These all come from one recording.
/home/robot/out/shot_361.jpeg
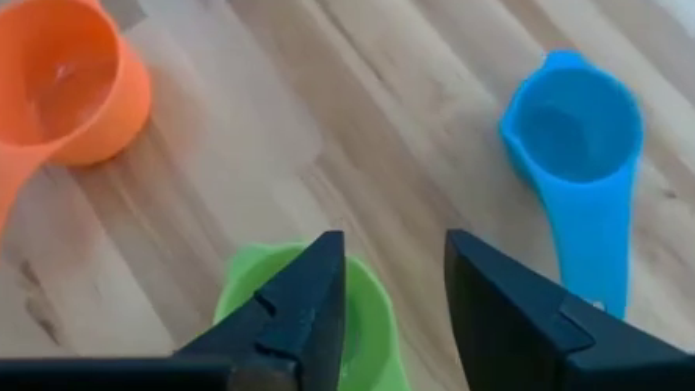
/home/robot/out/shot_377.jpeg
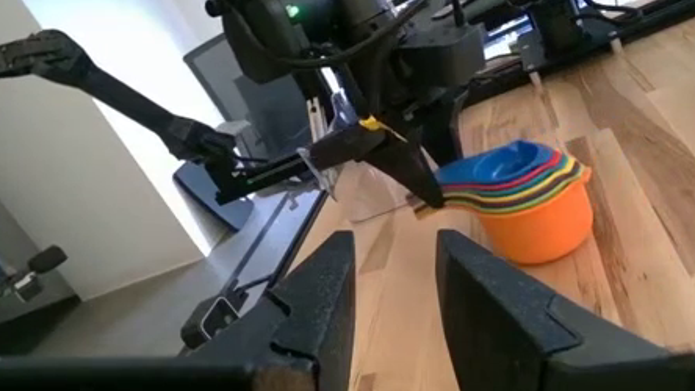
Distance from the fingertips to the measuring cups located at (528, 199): 258 millimeters.
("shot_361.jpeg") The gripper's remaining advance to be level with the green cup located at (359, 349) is 89 millimeters.
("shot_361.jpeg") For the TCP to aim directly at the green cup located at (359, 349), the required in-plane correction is 8 millimeters left and 102 millimeters down.
